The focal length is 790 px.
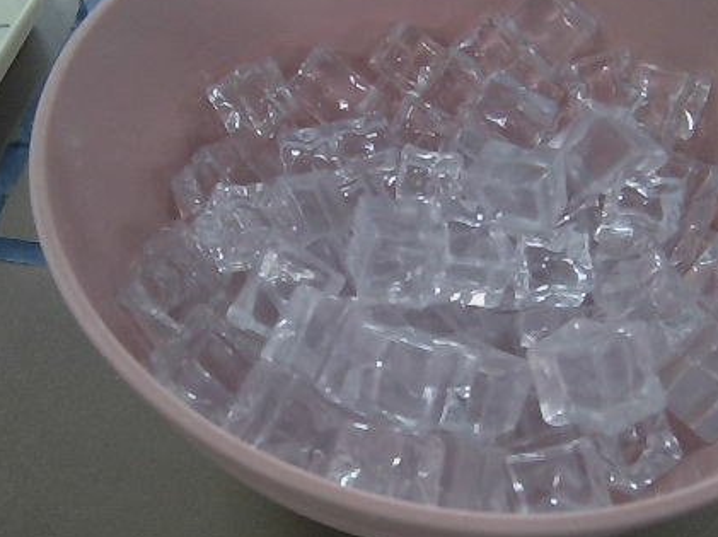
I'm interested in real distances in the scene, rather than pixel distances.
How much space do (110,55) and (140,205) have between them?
0.04 m

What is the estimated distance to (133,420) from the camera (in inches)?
9.55

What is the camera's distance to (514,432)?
0.624 feet

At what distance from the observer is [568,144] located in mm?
246

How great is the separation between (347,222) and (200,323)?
53mm

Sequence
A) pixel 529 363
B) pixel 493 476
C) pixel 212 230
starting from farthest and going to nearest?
pixel 212 230 → pixel 529 363 → pixel 493 476

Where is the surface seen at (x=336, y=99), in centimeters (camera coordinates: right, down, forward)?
(-0.7, -5.5, 26.4)

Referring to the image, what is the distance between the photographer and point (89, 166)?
7.92 inches

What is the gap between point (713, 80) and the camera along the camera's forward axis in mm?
242

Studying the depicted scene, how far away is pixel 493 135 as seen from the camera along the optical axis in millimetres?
258

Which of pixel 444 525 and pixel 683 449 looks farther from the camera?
pixel 683 449

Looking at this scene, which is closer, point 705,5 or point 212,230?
point 212,230

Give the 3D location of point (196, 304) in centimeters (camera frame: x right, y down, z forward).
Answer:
(-4.2, 0.9, 20.9)

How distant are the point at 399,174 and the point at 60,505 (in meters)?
0.14

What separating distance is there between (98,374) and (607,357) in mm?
156

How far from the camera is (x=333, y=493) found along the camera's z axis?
5.40 inches

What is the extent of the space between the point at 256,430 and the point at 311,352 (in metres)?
0.02

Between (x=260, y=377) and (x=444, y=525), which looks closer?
(x=444, y=525)

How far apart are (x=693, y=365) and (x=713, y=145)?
0.271 ft

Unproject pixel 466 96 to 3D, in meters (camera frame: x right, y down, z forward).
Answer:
(0.037, -0.059, 0.273)

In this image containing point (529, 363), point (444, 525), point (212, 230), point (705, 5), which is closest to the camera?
point (444, 525)

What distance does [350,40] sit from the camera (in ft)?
0.91

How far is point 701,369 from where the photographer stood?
7.53 inches
